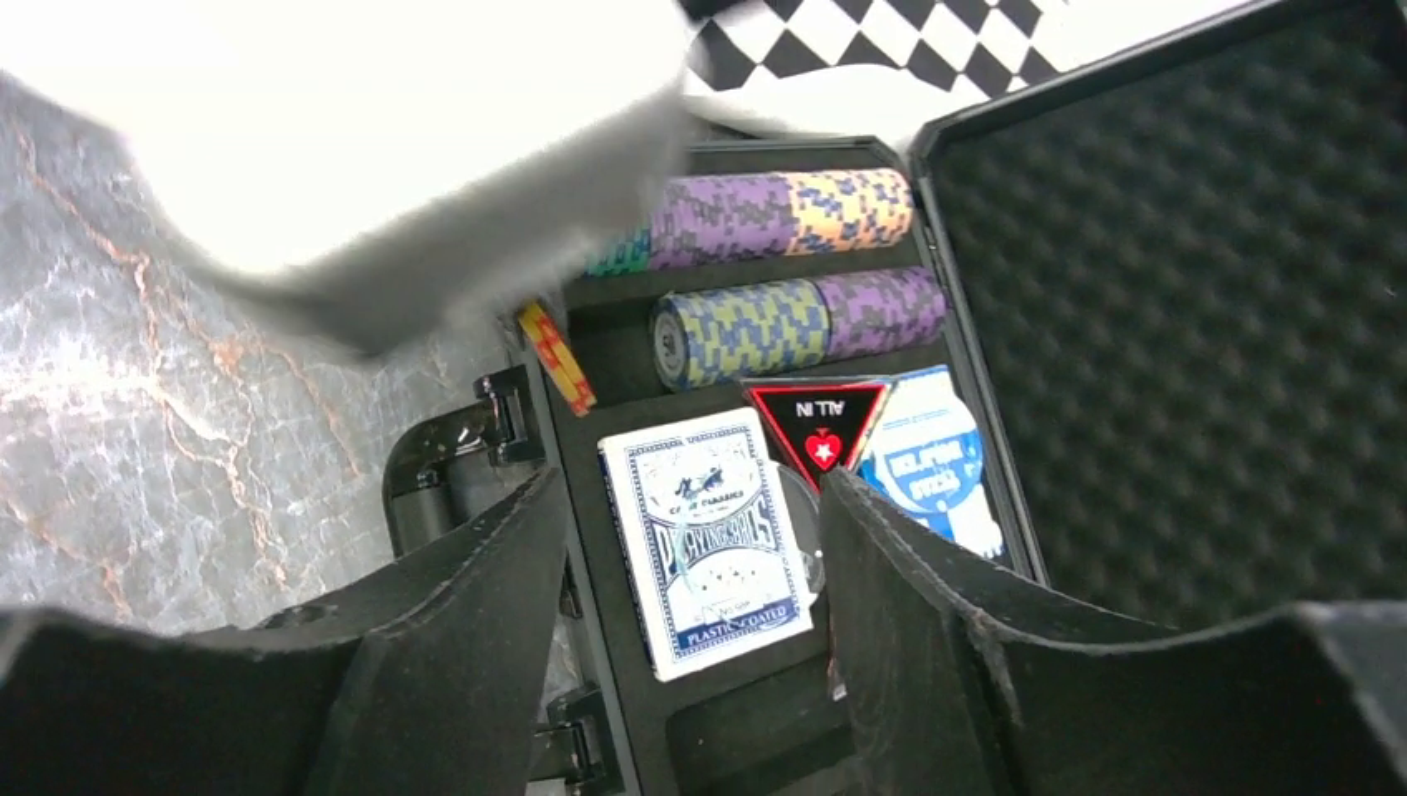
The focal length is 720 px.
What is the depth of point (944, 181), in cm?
37.2
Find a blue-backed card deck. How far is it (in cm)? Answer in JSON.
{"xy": [691, 473], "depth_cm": 27.5}
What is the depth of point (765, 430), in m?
0.290
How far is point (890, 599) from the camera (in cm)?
9.1
